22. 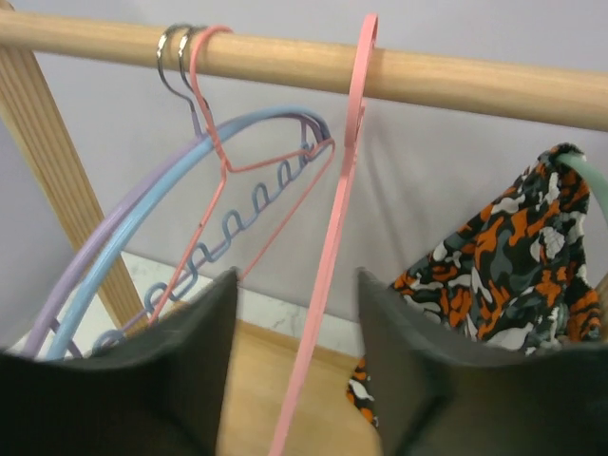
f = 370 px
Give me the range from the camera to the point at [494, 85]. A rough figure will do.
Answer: roughly 7 inches
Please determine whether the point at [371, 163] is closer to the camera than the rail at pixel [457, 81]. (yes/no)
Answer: no
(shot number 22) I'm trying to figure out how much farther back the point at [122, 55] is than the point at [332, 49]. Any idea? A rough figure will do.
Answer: roughly 2 inches
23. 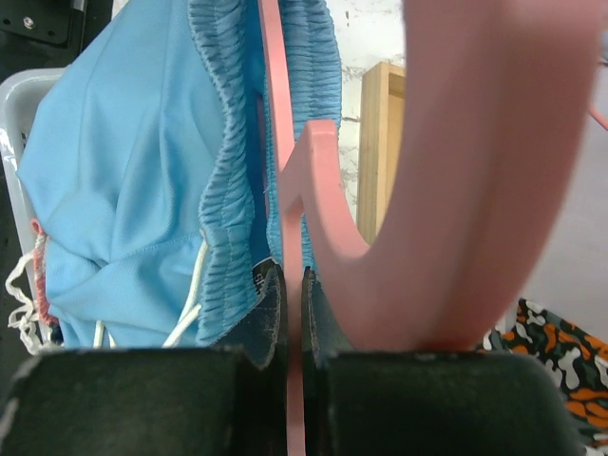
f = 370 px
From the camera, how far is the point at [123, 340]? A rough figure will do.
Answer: roughly 10 inches
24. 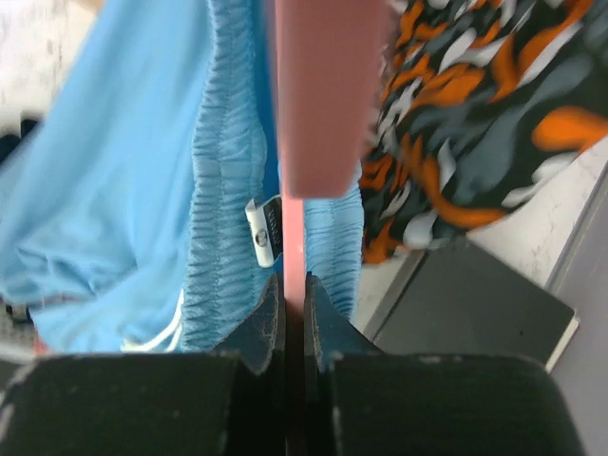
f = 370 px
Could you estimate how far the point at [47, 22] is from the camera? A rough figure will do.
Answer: roughly 21 inches
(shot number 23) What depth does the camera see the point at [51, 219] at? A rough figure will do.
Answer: roughly 11 inches
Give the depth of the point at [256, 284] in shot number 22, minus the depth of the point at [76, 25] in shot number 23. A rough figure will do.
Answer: 15 inches
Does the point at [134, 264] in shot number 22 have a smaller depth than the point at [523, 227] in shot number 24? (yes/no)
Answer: no
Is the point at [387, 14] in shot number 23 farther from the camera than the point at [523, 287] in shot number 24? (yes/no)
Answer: yes
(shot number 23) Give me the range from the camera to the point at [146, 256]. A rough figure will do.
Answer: roughly 10 inches
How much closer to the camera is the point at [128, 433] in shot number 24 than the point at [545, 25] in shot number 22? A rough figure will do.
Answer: 13 inches
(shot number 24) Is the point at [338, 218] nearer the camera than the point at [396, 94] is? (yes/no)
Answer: yes
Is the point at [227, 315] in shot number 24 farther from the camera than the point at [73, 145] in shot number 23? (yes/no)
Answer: no
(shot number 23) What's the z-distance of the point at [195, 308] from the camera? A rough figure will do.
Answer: roughly 11 inches
